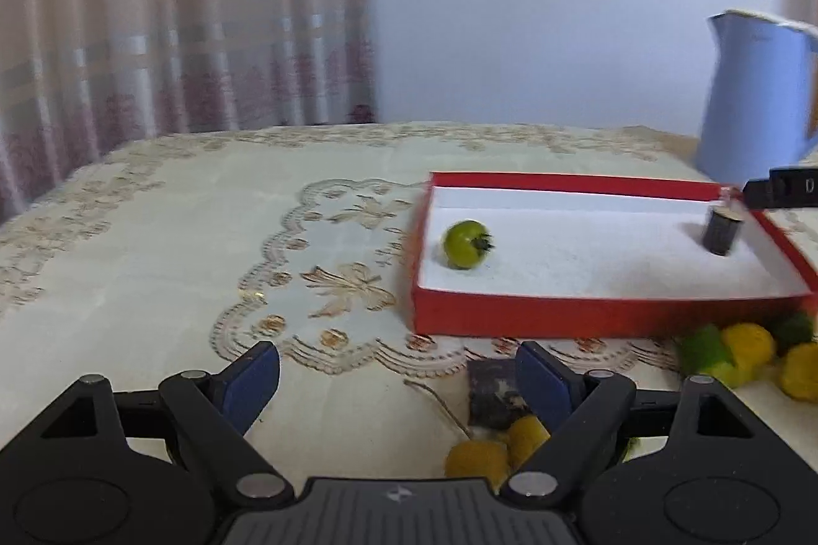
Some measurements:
Input: Does a push to the left in the image carry the small green fruit at (467, 245) away from or toward the dark stubby cylinder at (722, 232)?
(A) away from (B) toward
Output: A
Input: Is it wrong to say that the small green fruit at (467, 245) sits left of the dark stubby cylinder at (722, 232) from the camera's point of view?
(A) no (B) yes
Output: A
